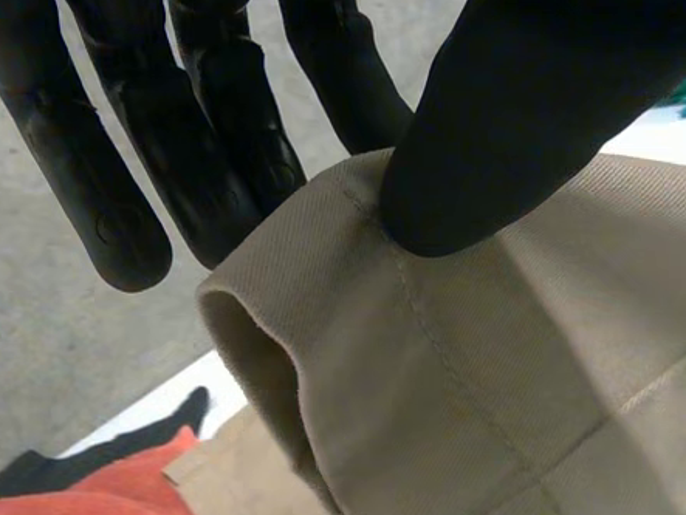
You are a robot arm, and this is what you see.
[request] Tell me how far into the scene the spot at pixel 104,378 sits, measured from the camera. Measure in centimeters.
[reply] 70.1 centimeters.
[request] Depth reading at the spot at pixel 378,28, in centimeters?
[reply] 82.2 centimeters.
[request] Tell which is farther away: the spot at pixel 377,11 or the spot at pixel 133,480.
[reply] The spot at pixel 377,11.
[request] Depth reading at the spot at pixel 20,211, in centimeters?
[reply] 64.9 centimeters.
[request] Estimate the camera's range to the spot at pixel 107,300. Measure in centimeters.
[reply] 69.6 centimeters.
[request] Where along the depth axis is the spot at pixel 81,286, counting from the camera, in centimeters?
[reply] 68.2 centimeters.
